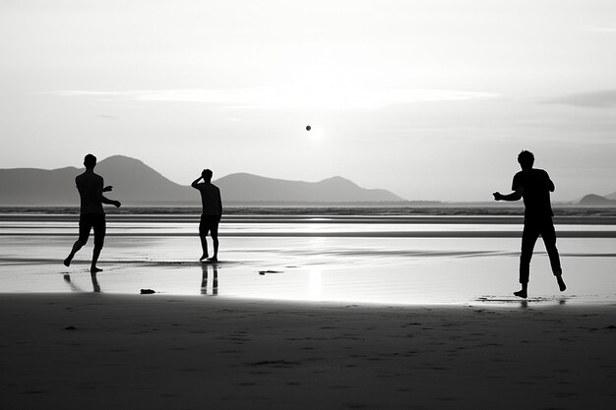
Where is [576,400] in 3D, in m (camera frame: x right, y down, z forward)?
(1.71, 1.25, 6.27)

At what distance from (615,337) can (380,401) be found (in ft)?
12.2

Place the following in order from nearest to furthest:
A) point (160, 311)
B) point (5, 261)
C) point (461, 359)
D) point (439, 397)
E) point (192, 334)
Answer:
point (439, 397), point (461, 359), point (192, 334), point (160, 311), point (5, 261)

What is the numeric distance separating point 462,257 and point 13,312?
1379 cm

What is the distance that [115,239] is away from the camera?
33.4m

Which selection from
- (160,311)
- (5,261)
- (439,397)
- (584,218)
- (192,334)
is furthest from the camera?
(584,218)

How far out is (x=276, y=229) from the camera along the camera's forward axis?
46.5 m

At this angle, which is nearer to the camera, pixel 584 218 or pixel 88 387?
pixel 88 387

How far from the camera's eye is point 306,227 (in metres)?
49.9

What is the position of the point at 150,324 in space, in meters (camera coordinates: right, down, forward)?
(-1.61, 1.22, 10.00)

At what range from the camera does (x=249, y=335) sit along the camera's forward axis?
9.24m

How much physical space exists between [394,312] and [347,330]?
5.92 ft

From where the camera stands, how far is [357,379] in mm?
7027

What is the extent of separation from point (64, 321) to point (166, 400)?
4.34 meters

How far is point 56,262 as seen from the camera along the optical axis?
68.7ft

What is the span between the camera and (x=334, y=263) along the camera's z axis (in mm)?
20609

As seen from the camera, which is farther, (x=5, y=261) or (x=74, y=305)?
(x=5, y=261)

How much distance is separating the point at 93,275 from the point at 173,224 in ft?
126

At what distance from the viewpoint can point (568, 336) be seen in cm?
917

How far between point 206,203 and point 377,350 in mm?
13422

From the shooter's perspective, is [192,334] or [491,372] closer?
[491,372]

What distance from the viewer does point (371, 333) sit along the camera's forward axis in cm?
937

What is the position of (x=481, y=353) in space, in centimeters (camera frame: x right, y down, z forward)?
(144, 124, 817)
